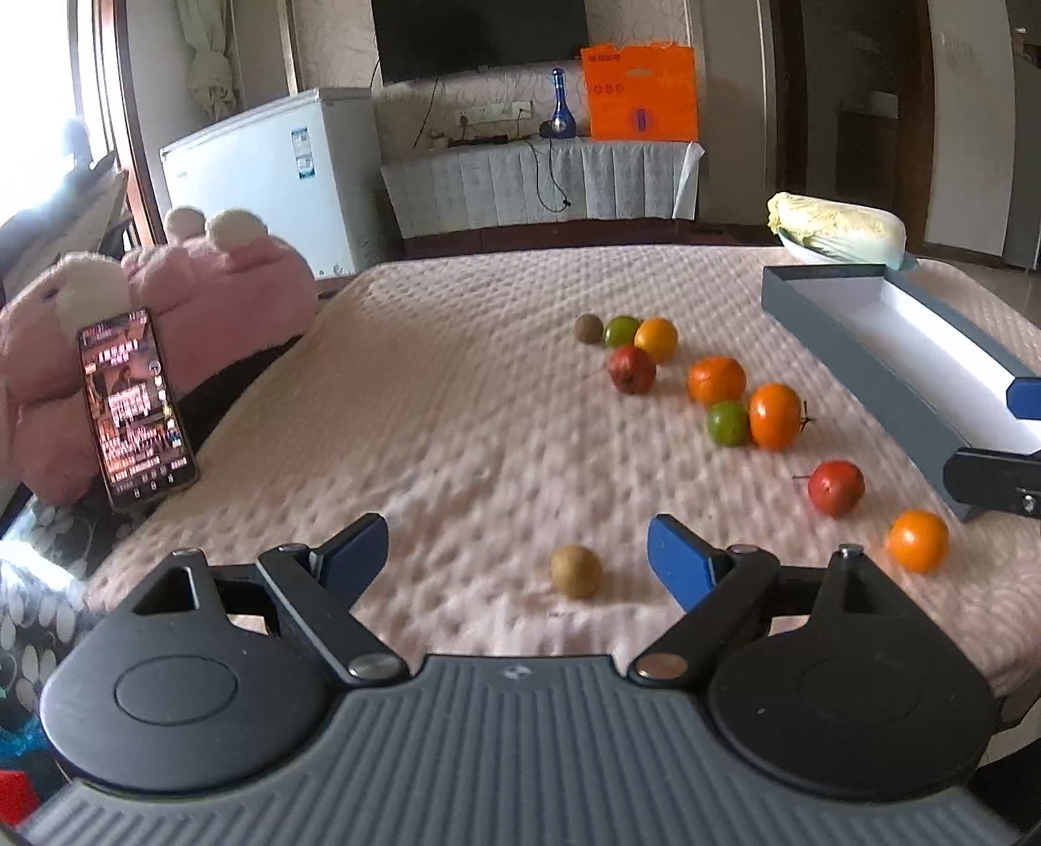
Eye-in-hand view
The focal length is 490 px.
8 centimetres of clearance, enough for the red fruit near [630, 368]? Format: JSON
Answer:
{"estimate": true}
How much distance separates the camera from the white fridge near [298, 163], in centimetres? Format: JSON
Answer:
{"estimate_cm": 147.9}
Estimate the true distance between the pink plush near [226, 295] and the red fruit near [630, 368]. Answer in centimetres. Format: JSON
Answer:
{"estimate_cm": 34.5}
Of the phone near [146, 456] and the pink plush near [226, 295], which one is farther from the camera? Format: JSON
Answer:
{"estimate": "pink plush"}
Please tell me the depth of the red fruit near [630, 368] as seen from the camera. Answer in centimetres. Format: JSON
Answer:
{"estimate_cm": 32.0}
